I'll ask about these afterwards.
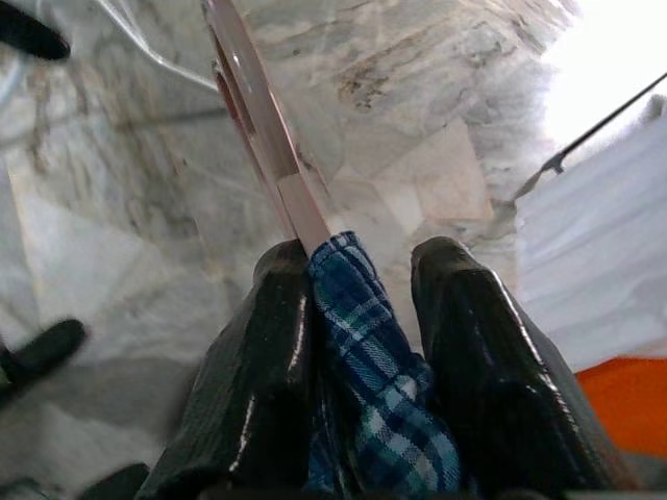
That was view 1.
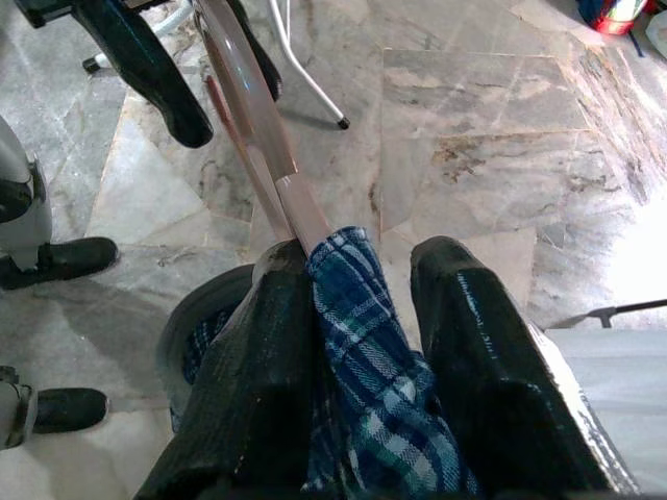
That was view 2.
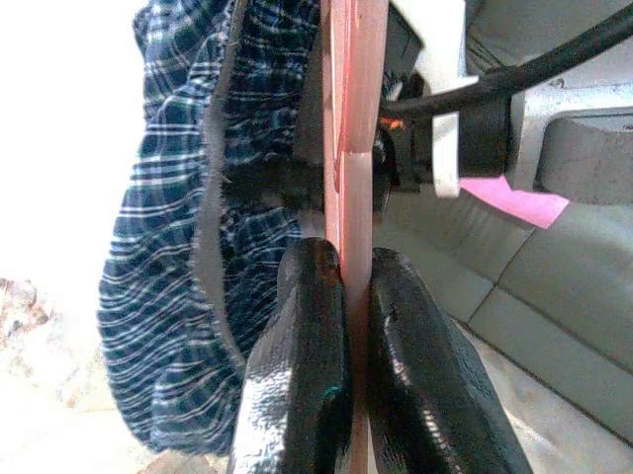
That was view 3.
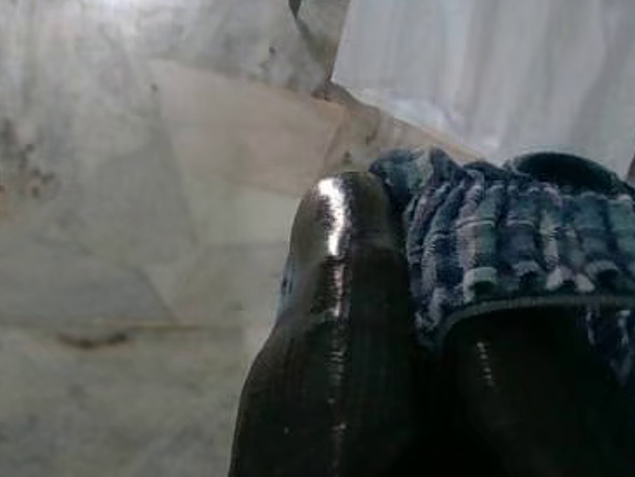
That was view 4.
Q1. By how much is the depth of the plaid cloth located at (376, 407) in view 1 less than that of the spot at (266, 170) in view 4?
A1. 0.959 meters

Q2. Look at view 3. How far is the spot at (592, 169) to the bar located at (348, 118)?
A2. About 0.112 meters

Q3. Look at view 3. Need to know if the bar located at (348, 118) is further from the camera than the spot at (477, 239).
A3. No

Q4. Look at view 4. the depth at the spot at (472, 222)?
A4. About 0.069 meters

